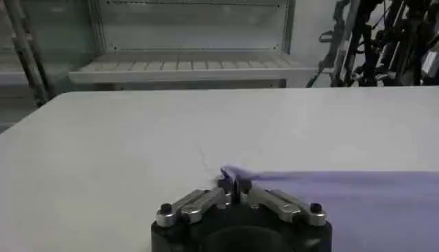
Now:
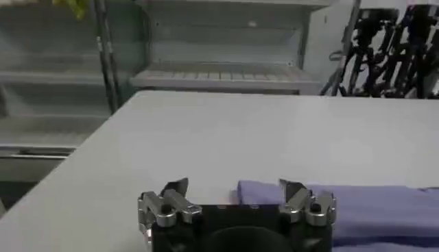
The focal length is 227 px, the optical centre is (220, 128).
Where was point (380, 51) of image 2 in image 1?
[382, 27]
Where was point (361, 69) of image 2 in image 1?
[359, 51]
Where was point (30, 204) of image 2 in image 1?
out of view
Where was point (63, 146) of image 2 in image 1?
out of view
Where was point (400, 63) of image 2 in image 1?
[398, 43]
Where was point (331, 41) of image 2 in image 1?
[321, 19]
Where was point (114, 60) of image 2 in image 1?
[38, 48]
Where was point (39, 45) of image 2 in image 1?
out of view
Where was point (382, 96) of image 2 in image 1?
[379, 82]
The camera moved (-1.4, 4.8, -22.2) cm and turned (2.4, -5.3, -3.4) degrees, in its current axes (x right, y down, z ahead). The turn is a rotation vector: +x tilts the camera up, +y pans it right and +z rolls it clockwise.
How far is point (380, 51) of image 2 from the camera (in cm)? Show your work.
Match in image 1: (382, 27)
Lens distortion: small
With the camera's turn undone = (382, 27) rotated by (-2.4, 5.3, 3.4) degrees = (419, 42)
Shift in x = 419 - 380 = 39 px
Pixels from centre = 419 - 220 = 199 px
Depth = (focal length · move right - pixels from centre · move ahead) / shift = (227 · (-1.4) - 199 · (-22.2)) / 39 = (-317.8 - (-4417.8)) / 39 = 4100 / 39 = 105.1 cm
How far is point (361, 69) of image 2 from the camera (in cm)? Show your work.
Match in image 1: (359, 51)
Lens distortion: small
With the camera's turn undone = (359, 51) rotated by (-2.4, 5.3, 3.4) degrees = (392, 66)
Shift in x = 392 - 361 = 31 px
Pixels from centre = 392 - 220 = 172 px
Depth = (focal length · move right - pixels from centre · move ahead) / shift = (227 · (-1.4) - 172 · (-22.2)) / 31 = (-317.8 - (-3818.4)) / 31 = 3500.6 / 31 = 112.9 cm
